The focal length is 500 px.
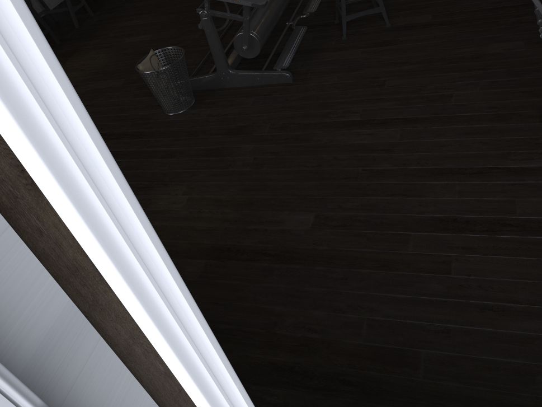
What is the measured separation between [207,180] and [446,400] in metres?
1.68

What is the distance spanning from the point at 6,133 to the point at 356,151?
2.55 meters

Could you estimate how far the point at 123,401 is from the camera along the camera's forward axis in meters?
0.83

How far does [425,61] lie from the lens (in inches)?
124

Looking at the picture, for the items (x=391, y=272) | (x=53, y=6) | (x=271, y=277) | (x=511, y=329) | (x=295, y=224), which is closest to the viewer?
(x=511, y=329)

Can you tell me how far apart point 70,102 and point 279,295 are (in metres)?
1.95

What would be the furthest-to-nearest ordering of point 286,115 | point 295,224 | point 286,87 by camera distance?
point 286,87 → point 286,115 → point 295,224

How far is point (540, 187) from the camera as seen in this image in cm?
215

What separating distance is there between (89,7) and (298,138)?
14.9 ft

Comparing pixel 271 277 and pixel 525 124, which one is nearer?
pixel 271 277

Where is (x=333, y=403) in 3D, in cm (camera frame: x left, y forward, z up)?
(-21, 171, -67)

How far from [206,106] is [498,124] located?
1884mm

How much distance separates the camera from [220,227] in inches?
98.1

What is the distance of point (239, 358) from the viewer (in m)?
1.92

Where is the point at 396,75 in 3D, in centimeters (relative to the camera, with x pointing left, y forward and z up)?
(-80, 312, 82)

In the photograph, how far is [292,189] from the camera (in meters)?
2.56

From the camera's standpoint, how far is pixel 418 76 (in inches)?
120

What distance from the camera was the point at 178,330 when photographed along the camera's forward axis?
28 cm

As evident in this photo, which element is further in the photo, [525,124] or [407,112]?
[407,112]

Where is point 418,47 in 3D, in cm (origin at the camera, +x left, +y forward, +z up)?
(-100, 331, 105)

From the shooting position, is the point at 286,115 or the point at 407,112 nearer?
the point at 407,112

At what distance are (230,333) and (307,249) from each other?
0.50m

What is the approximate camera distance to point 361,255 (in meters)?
2.13
